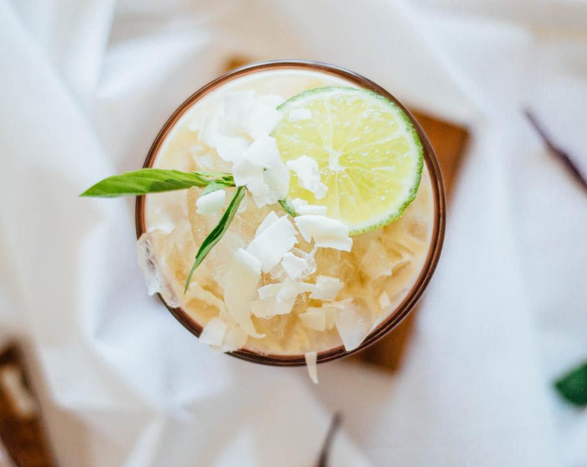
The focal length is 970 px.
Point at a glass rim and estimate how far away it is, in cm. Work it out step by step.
Position in the image: (435, 231)
Edges: (227, 74), (391, 330)
Span in the image = √((391 − 227)² + (330 − 74)²) = 304 px
Real span ≈ 8.5 cm
Distance from the camera = focal length × real span ÷ span in the image = 970 × 8.5 ÷ 304 = 27.1 cm
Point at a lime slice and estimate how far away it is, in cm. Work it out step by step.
Position in the image: (352, 154)
Edges: (296, 96), (405, 208)
Span in the image = √((405 − 296)² + (208 − 96)²) = 156 px
Real span ≈ 4.0 cm
Distance from the camera = focal length × real span ÷ span in the image = 970 × 4.0 ÷ 156 = 24.9 cm
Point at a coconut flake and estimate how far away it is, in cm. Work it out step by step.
Position in the image: (242, 289)
Edges: (240, 248), (249, 335)
Span in the image = √((249 − 240)² + (335 − 248)²) = 87 px
Real span ≈ 2.2 cm
Distance from the camera = focal length × real span ÷ span in the image = 970 × 2.2 ÷ 87 = 24.5 cm
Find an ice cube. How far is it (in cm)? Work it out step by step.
Position in the image: (352, 325)
Edges: (351, 349), (354, 301)
Span in the image = √((354 − 351)² + (349 − 301)²) = 48 px
Real span ≈ 1.3 cm
Distance from the camera = focal length × real span ÷ span in the image = 970 × 1.3 ÷ 48 = 26.3 cm
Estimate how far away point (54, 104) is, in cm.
29.3
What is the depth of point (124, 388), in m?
0.303
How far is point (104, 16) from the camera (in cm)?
30.1
